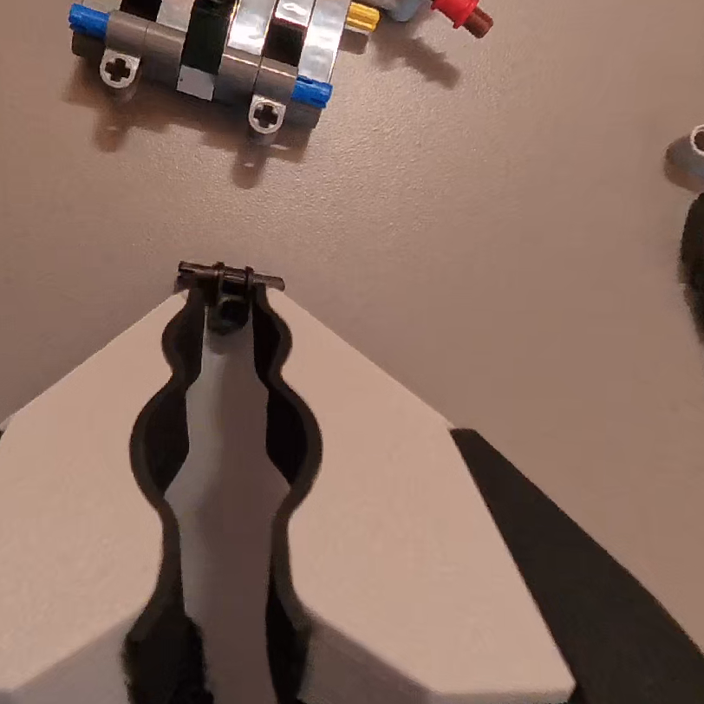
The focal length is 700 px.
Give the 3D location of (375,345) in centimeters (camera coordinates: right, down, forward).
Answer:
(0.4, -0.1, 16.4)

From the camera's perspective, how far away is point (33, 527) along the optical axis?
0.073m

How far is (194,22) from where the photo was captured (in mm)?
136

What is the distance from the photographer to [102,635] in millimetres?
64

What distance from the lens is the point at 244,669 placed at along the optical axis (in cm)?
15.2

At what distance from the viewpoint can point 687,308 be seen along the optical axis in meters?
0.183

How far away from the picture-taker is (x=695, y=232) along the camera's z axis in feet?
0.589

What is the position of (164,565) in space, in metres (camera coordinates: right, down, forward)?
(-0.021, 0.023, 0.072)

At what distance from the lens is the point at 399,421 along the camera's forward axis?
99 mm

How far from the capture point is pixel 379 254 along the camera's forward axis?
16.6cm

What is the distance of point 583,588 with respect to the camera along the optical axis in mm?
79
